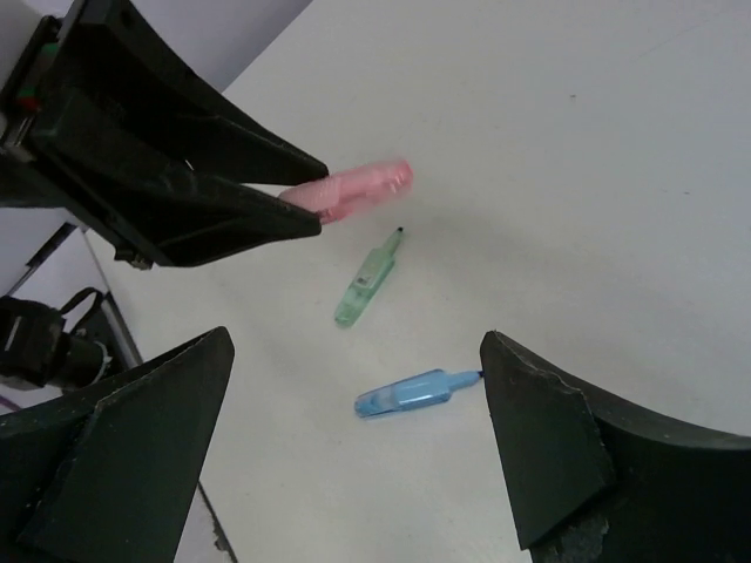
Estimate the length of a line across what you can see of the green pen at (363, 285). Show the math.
True size ≈ 11.7 cm
Edges: (338, 324), (402, 228)
Size in pixels = √((402 - 338)² + (324 - 228)²) = 115 px
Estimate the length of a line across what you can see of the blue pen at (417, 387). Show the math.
True size ≈ 2.6 cm
Edges: (414, 376), (422, 406)
Size in pixels = √((422 - 414)² + (406 - 376)²) = 31 px
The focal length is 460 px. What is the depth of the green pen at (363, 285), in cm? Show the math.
Distance = focal length · true size / size in pixels = 460 · 11.7 / 115 = 46.8 cm
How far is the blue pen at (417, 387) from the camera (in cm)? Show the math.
Distance = focal length · true size / size in pixels = 460 · 2.6 / 31 = 38.6 cm
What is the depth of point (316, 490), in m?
0.394
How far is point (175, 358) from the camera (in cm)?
11.1
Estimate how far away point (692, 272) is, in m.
0.343
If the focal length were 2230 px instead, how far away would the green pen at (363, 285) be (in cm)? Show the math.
Distance = focal length · true size / size in pixels = 2230 · 11.7 / 115 = 226.9 cm
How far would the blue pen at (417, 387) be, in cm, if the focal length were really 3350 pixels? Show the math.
Distance = focal length · true size / size in pixels = 3350 · 2.6 / 31 = 281.0 cm
